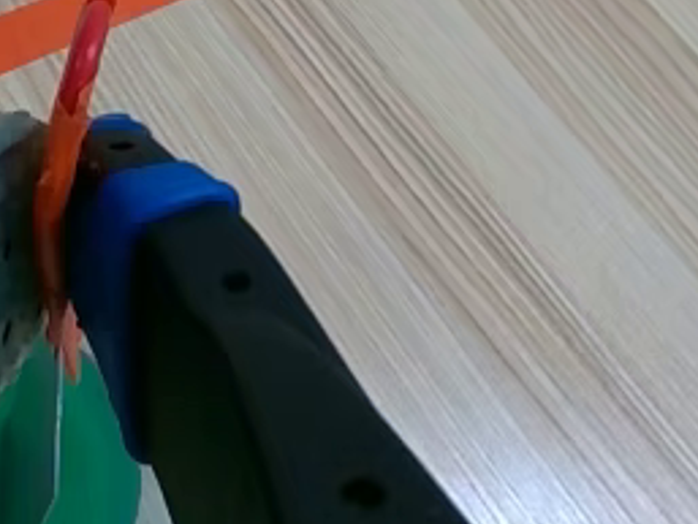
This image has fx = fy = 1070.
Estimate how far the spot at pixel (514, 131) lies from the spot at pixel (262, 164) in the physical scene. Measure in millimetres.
96
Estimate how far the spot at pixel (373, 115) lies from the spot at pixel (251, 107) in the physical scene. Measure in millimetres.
43
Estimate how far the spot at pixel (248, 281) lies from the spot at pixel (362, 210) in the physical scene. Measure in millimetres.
251
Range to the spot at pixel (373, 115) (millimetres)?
362
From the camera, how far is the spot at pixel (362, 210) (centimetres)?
34.4
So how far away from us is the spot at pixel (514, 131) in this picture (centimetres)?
38.2
